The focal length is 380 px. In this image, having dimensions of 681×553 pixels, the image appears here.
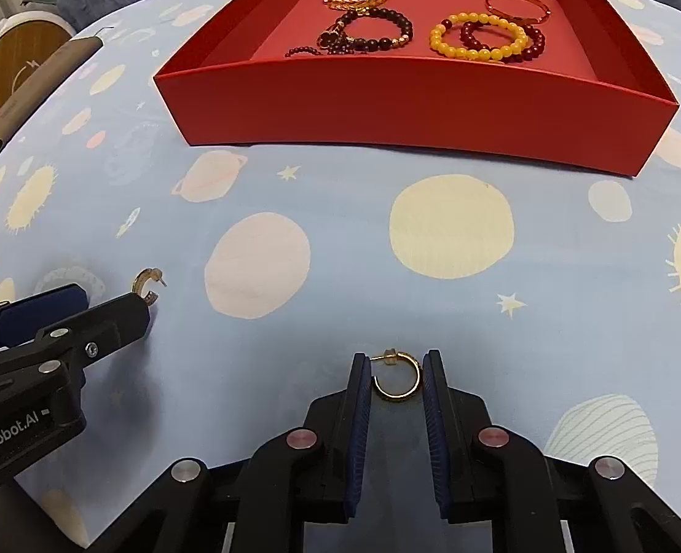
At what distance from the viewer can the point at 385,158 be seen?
0.555ft

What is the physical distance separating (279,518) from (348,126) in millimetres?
153

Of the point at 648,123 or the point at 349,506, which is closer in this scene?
the point at 349,506

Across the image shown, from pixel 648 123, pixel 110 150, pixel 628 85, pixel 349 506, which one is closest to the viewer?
pixel 349 506

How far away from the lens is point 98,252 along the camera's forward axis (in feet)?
0.596

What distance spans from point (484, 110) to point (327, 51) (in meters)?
0.133

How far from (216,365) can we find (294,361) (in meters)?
0.031

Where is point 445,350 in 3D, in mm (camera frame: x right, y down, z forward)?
(36, 26, 126)

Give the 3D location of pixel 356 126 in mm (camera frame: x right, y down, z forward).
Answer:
(6, -67, 161)

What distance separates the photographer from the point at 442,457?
7.5 centimetres

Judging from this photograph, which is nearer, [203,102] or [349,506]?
[349,506]

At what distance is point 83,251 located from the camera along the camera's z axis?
185 mm

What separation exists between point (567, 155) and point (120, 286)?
220 mm

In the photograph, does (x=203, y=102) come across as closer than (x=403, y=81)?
No

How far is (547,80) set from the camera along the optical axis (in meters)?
0.113

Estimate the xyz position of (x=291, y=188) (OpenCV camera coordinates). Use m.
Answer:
(-0.023, -0.039, 0.169)

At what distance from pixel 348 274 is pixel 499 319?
0.192 ft

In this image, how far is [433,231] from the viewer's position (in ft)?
0.488

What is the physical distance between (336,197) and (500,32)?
0.182m

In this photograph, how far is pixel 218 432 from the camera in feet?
0.410

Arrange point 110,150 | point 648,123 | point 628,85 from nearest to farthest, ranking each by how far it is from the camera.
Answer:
point 648,123
point 628,85
point 110,150

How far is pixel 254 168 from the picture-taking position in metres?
0.179

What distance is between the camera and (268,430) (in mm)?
123
